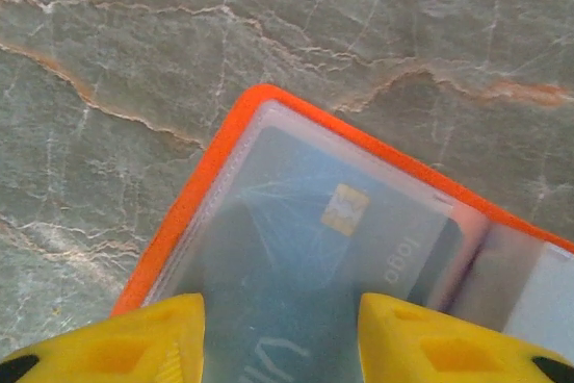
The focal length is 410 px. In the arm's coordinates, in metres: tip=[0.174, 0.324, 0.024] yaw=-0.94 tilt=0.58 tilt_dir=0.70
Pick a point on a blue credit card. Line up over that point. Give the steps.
Blue credit card: at (330, 258)
Where the gripper would land: (284, 306)
Error right in the image ≈ 0.012 m
Error up in the image ≈ 0.011 m
Image right, in the arm's axes = (cos(yaw), sin(yaw)) = (cos(-0.94), sin(-0.94)) = (0.590, -0.808)
Image up, in the arm's axes = (-sin(yaw), cos(yaw)) = (0.808, 0.590)
Move = error right × image right + error up × image up = 0.012 × (0.590, -0.808) + 0.011 × (0.808, 0.590) = (0.016, -0.003) m
Goal = tip + move = (0.174, 0.324) + (0.016, -0.003) = (0.190, 0.321) m
Distance to move = √(0.016² + (-0.003)²) = 0.016 m
Lined up before the move (within 0.02 m)? 0.016 < 0.02, so yes
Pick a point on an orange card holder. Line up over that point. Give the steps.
Orange card holder: at (220, 149)
Where the gripper would land: (284, 306)
Error right in the image ≈ -0.017 m
Error up in the image ≈ 0.040 m
Image right, in the arm's axes = (cos(yaw), sin(yaw)) = (cos(-0.94), sin(-0.94)) = (0.590, -0.808)
Image up, in the arm's axes = (-sin(yaw), cos(yaw)) = (0.808, 0.590)
Move = error right × image right + error up × image up = -0.017 × (0.590, -0.808) + 0.040 × (0.808, 0.590) = (0.022, 0.037) m
Goal = tip + move = (0.174, 0.324) + (0.022, 0.037) = (0.196, 0.361) m
Distance to move = √(0.022² + 0.037²) = 0.043 m
Lined up before the move (within 0.02 m)? 0.043 ≥ 0.02, so no
